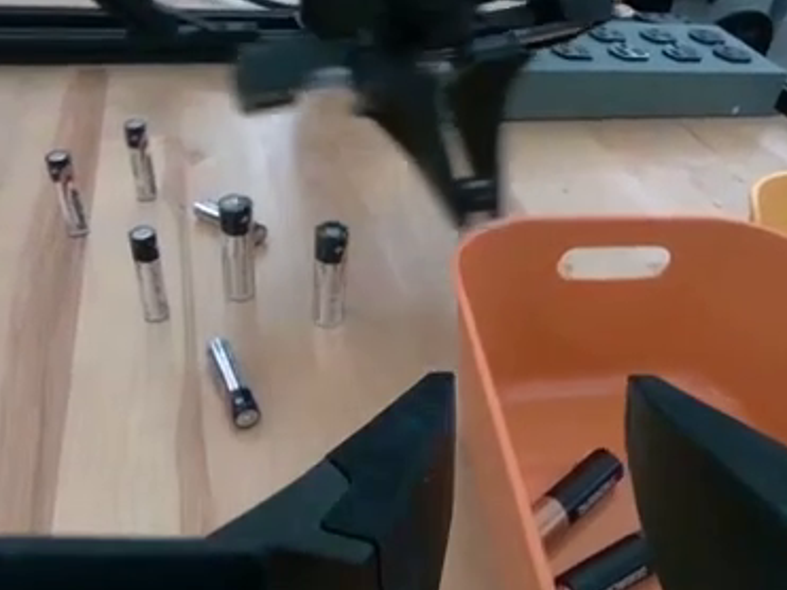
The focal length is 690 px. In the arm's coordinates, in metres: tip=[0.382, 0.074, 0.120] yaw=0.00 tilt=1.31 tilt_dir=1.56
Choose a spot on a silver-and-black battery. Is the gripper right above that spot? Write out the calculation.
Silver-and-black battery: at (143, 238)
Spot straight below the gripper: (516, 572)
Offset right in the picture ≈ -0.143 m
Offset up in the picture ≈ 0.155 m
Picture right, in the arm's axes = (cos(yaw), sin(yaw)) = (cos(0.00), sin(0.00)) = (1.000, 0.000)
Picture up, in the arm's axes = (-sin(yaw), cos(yaw)) = (0.000, 1.000)
Move = offset right × picture right + offset up × picture up = -0.143 × (1.000, 0.000) + 0.155 × (0.000, 1.000) = (-0.143, 0.155) m
Goal = tip + move = (0.382, 0.074) + (-0.143, 0.155) = (0.239, 0.229) m
Length of the move = √((-0.143)² + 0.155²) = 0.211 m
Lined up (within 0.02 m)? 0.211 ≥ 0.02, so no
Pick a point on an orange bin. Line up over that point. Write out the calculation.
Orange bin: at (605, 300)
Spot straight below the gripper: (516, 572)
Offset right in the picture ≈ 0.045 m
Offset up in the picture ≈ 0.140 m
Picture right, in the arm's axes = (cos(yaw), sin(yaw)) = (cos(0.00), sin(0.00)) = (1.000, 0.000)
Picture up, in the arm's axes = (-sin(yaw), cos(yaw)) = (0.000, 1.000)
Move = offset right × picture right + offset up × picture up = 0.045 × (1.000, 0.000) + 0.140 × (0.000, 1.000) = (0.045, 0.140) m
Goal = tip + move = (0.382, 0.074) + (0.045, 0.140) = (0.427, 0.214) m
Length of the move = √(0.045² + 0.140²) = 0.147 m
Lined up to begin with (within 0.02 m)? 0.147 ≥ 0.02, so no
